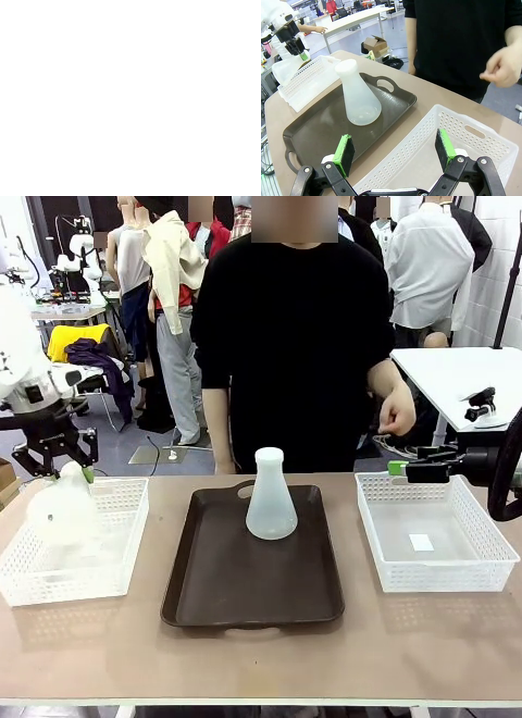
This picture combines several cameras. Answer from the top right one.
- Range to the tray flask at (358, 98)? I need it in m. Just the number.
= 0.352
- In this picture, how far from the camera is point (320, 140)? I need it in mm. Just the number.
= 390
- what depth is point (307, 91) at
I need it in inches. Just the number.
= 20.4
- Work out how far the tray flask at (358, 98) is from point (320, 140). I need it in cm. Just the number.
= 18.4
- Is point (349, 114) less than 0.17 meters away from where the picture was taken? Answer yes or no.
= No
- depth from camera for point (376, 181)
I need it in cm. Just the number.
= 25.5
